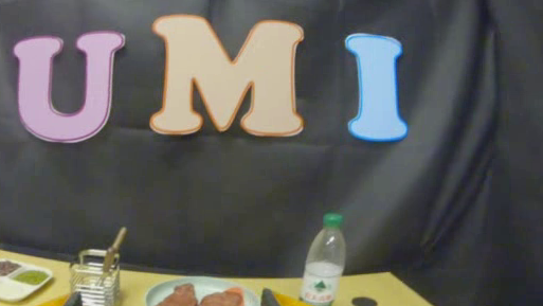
### How far back from the lens is the spot at pixel (x=134, y=126)?
A) 23.2 cm B) 78.7 cm C) 42.8 cm D) 12.6 cm
B)

### Measure the spot at pixel (x=134, y=126) to the spot at pixel (x=324, y=270), straight line.
A) 57.2 cm B) 113.4 cm C) 225.1 cm D) 28.8 cm
A)

### What's the camera's distance to the spot at pixel (x=432, y=50)?
A) 8.7 cm B) 19.0 cm C) 91.3 cm D) 41.7 cm
C)

### The spot at pixel (x=434, y=169) from the spot at pixel (x=457, y=22), distance?
A) 26.5 cm B) 53.2 cm C) 13.3 cm
B)

### Depth to the spot at pixel (x=449, y=49), please.
A) 54.5 cm B) 33.0 cm C) 90.1 cm
C)

